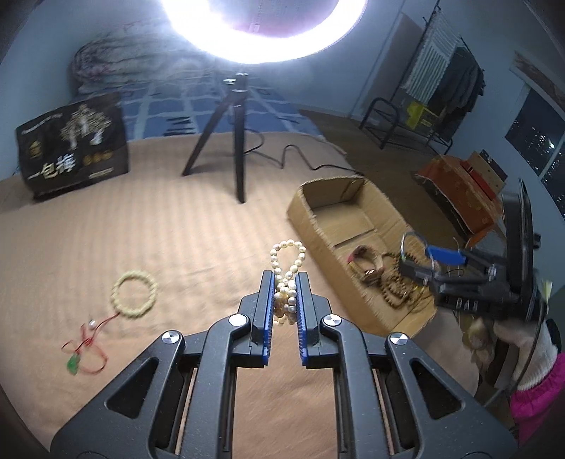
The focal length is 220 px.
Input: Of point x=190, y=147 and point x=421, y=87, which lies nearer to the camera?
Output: point x=190, y=147
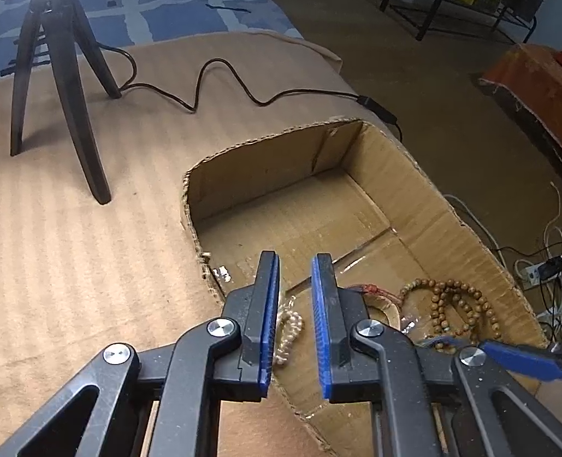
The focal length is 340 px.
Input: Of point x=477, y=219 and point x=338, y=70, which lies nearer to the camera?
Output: point x=338, y=70
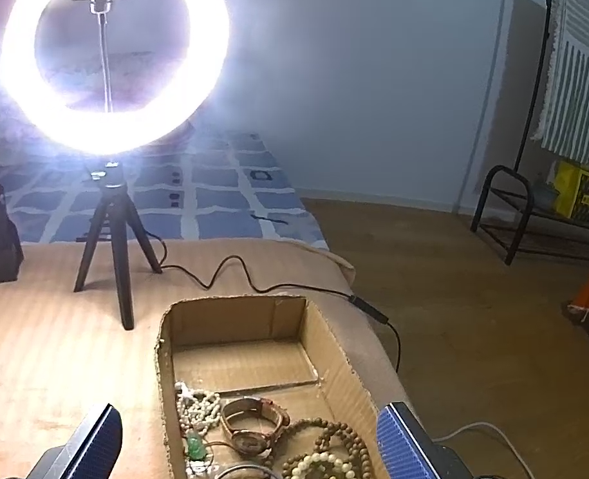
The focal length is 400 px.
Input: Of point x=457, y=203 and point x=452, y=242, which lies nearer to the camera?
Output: point x=452, y=242
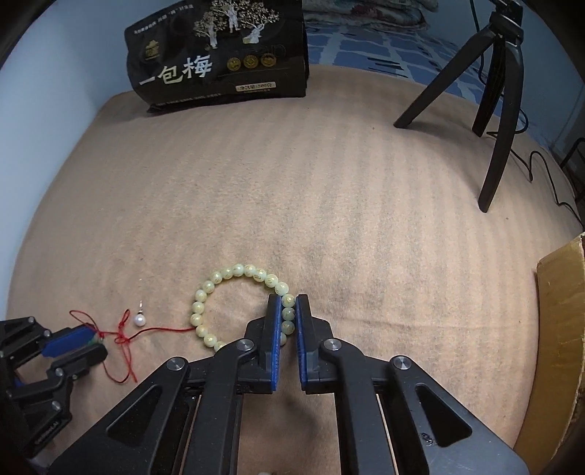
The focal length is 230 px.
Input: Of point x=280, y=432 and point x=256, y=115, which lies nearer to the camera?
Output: point x=280, y=432
